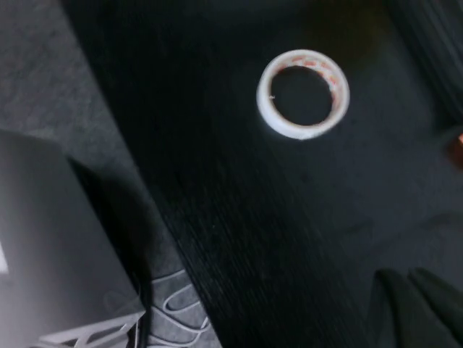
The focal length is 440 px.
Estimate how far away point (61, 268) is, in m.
0.636
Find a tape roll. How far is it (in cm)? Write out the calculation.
Pixel: (311, 59)
Endpoints: (263, 74), (344, 115)
Apparent size = √((344 - 263)² + (115 - 74)²) = 91 px
Physical size ≈ 9.6 cm
Depth = focal length · physical size / apparent size = 440 · 9.6 / 91 = 46.4 cm
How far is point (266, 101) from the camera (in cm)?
46.1
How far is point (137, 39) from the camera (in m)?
0.468
